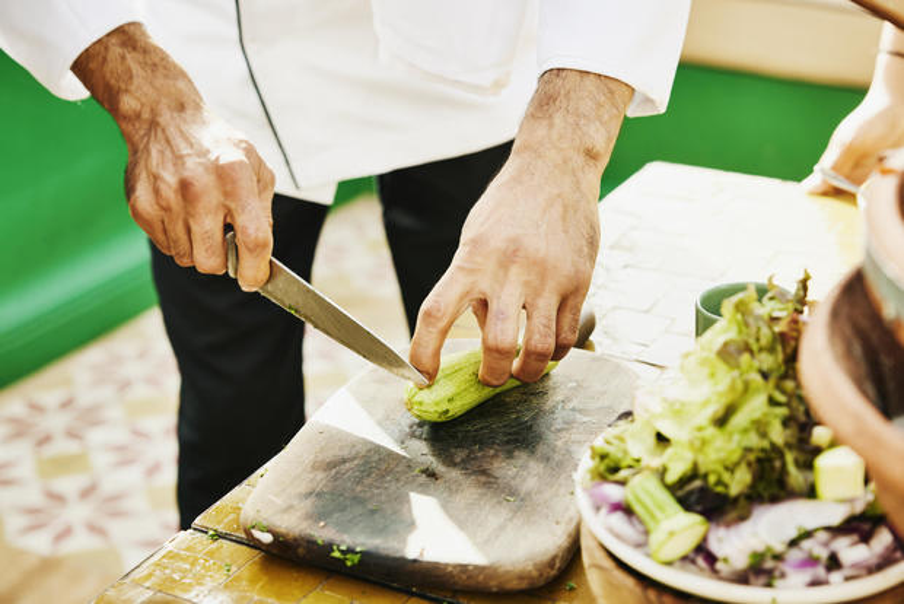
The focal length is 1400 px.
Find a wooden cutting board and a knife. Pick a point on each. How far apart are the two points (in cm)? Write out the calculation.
Wooden cutting board: pixel (439, 480), depth ≈ 98.4 cm
Knife: pixel (325, 315), depth ≈ 104.9 cm
Gap in the image plane ≈ 14.4 cm
Depth gap = 104.9 − 98.4 = 6.5 cm
Total distance = √(gap in the image plane² + depth gap²) = √(14.4² + 6.5²) = 15.8 cm
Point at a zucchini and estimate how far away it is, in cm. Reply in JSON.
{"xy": [455, 388], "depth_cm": 102.8}
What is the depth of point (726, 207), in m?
1.443
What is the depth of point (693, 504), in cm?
79.8
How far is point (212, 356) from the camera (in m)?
1.364
